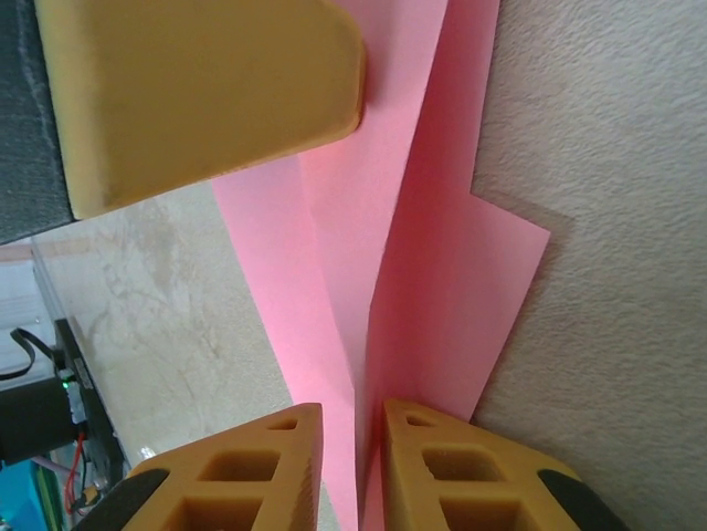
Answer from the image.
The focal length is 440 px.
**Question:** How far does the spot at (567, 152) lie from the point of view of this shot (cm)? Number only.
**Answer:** 6.2

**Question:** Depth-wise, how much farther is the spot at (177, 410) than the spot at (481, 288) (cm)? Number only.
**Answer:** 13.9

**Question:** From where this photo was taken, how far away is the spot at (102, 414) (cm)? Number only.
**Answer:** 36.1

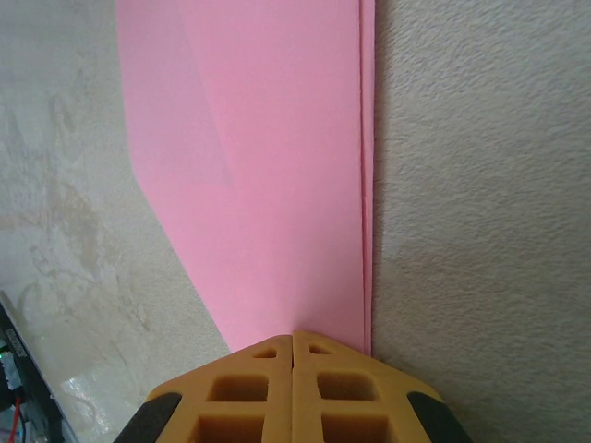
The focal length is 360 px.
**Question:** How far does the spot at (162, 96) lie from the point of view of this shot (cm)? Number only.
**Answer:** 11.2

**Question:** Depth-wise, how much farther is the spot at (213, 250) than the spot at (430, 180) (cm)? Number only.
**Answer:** 4.7

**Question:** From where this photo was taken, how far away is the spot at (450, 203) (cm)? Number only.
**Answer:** 6.3

